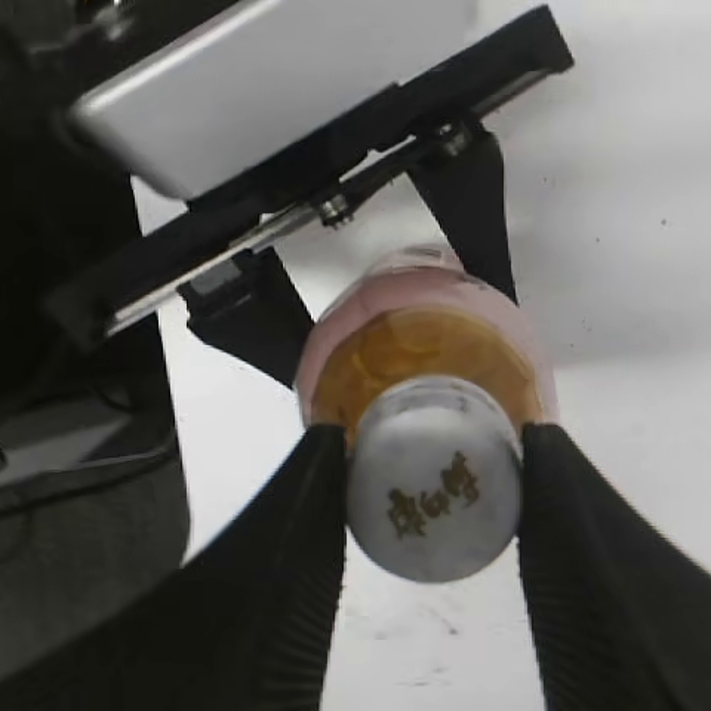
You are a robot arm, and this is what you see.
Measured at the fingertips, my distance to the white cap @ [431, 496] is 8 millimeters.
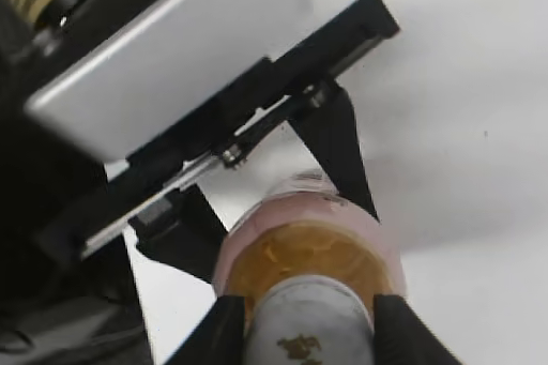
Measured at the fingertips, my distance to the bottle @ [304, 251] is 31 millimeters.
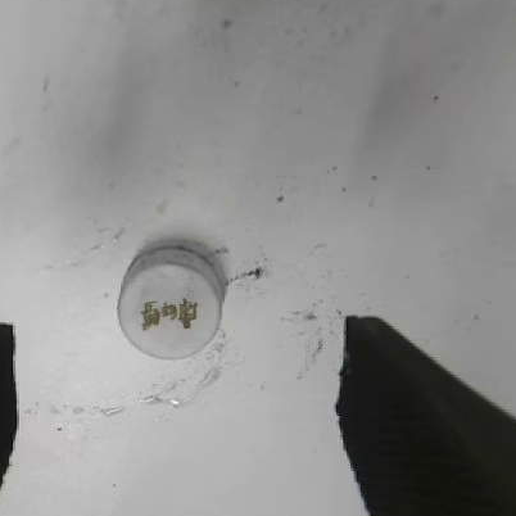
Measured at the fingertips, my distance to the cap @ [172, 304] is 48 millimeters.
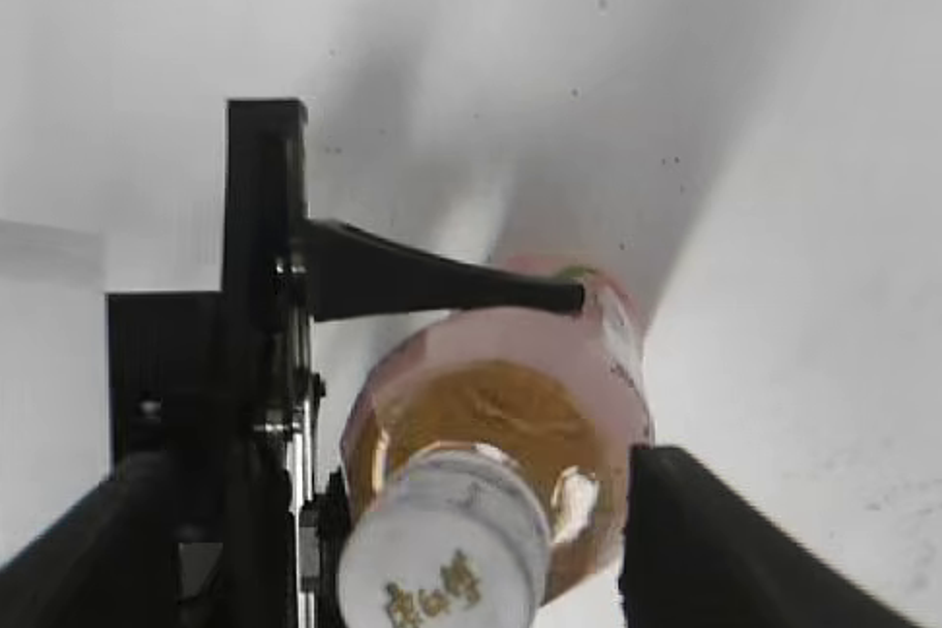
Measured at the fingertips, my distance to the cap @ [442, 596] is 18 millimeters.
